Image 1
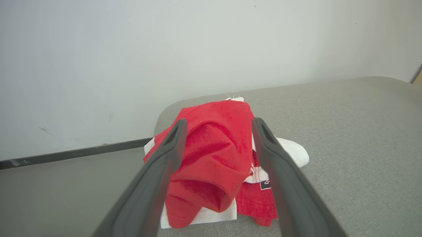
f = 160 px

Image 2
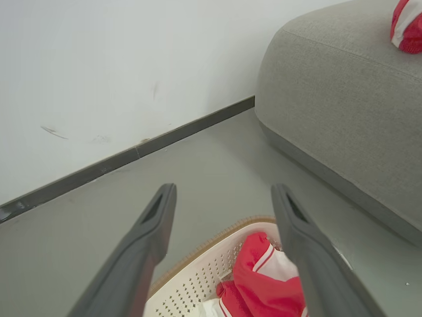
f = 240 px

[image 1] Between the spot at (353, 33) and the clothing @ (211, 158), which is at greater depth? The spot at (353, 33).
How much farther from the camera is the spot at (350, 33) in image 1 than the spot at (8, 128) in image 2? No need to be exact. 161 mm.
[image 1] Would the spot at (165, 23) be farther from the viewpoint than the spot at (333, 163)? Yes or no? Yes.
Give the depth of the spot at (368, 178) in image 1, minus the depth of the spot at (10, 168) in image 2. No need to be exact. -314 mm.
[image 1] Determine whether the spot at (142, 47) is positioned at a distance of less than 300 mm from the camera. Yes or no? No.
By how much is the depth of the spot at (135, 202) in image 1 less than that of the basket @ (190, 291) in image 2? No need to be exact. 338 mm.
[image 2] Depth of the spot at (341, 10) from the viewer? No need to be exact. 509 mm.
